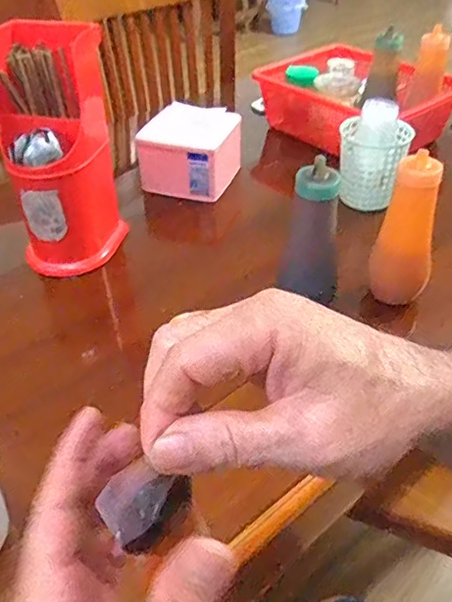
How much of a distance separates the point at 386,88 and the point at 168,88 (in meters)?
0.458

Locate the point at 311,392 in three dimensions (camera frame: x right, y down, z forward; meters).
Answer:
(0.033, 0.036, 0.220)

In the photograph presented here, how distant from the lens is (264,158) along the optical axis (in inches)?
42.26

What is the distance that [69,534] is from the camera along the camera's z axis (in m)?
0.247

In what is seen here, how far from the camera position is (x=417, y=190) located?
1.893 ft

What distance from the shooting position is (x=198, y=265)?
3.084 feet

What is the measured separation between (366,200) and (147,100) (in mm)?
573

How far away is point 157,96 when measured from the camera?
1153mm

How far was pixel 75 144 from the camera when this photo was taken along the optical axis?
2.133 ft

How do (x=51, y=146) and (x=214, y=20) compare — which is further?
(x=214, y=20)

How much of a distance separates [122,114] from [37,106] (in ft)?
1.696

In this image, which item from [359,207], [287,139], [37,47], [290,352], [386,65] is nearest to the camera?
[290,352]

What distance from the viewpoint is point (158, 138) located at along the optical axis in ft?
2.623

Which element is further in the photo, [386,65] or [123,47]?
[123,47]

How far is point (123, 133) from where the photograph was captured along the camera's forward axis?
3.802 feet

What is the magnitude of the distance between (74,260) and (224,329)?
20.73 inches

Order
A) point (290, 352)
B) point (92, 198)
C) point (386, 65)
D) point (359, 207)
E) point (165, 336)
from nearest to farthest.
point (290, 352) < point (165, 336) < point (92, 198) < point (359, 207) < point (386, 65)

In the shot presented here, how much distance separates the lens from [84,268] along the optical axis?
728mm

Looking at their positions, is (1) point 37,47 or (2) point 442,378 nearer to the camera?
(2) point 442,378

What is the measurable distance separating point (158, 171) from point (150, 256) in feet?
0.560

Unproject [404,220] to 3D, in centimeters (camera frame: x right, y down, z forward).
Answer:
(19.1, -8.7, 60.1)

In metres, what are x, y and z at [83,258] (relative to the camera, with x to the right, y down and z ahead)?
(-0.183, -0.055, 0.715)

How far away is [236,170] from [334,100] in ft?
0.646
